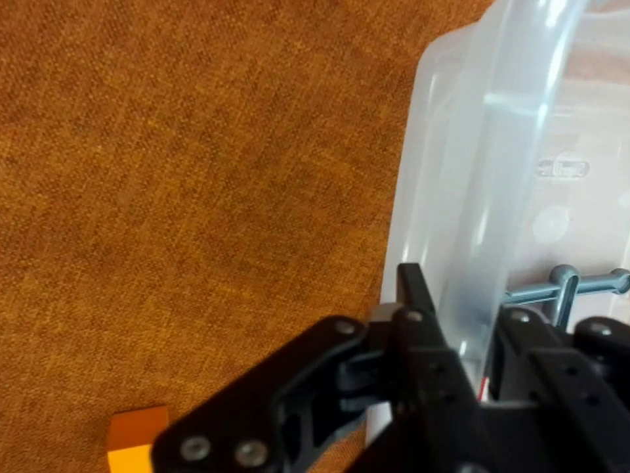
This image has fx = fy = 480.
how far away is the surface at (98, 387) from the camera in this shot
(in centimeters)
24.3 centimeters
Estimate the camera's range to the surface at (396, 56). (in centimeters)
22.7 centimeters
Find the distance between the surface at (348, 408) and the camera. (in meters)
0.122 meters
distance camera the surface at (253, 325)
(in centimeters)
25.2 centimeters
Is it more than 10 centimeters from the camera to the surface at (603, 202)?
yes
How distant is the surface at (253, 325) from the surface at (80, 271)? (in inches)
3.3 inches
